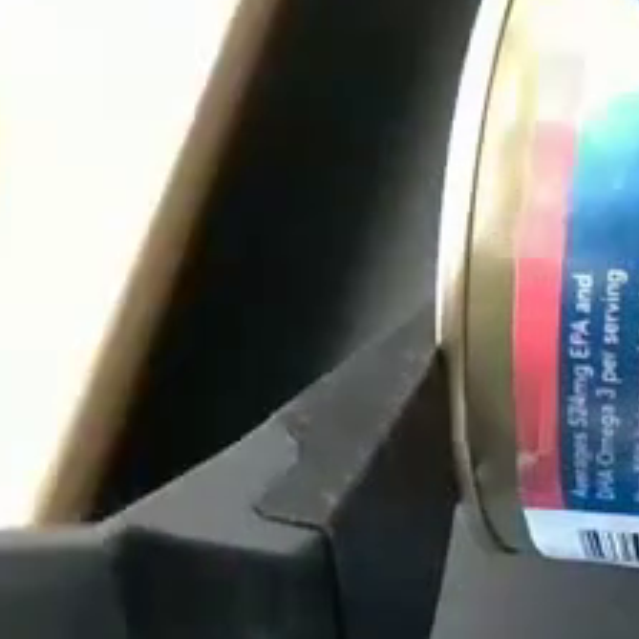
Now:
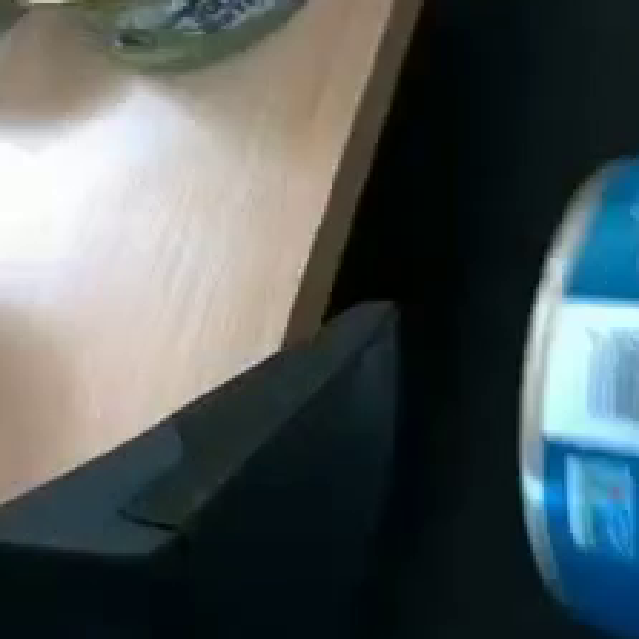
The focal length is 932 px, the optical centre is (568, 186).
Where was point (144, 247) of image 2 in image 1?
[119, 23]
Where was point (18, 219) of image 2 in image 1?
[49, 17]
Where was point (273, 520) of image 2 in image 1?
on the gripper
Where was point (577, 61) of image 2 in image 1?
out of view
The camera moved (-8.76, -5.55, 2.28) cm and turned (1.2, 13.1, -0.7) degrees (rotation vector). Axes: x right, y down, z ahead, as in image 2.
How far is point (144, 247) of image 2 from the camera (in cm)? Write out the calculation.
Same point in image 1: (119, 23)
Lens distortion: small
With the camera's turn undone = (119, 23) rotated by (-1.2, -13.1, 0.7) degrees = (-177, 12)
Parallax in x = -177 − 144 = -321 px
Pixels from centre = -177 − 568 = -745 px
Depth = (focal length × move right − pixels from centre × move ahead) / parallax = (932 × (-8.76) − (-745) × 2.28) / (-321) = (-8164.32 − (-1698.6)) / (-321) = -6465.72 / (-321) = 20.1 cm
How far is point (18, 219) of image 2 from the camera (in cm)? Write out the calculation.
Same point in image 1: (49, 17)
Lens distortion: small
With the camera's turn undone = (49, 17) rotated by (-1.2, -13.1, 0.7) degrees = (-272, 0)
Parallax in x = -272 − 18 = -290 px
Pixels from centre = -272 − 568 = -840 px
Depth = (focal length × move right − pixels from centre × move ahead) / parallax = (932 × (-8.76) − (-840) × 2.28) / (-290) = (-8164.32 − (-1915.2)) / (-290) = -6249.12 / (-290) = 21.5 cm
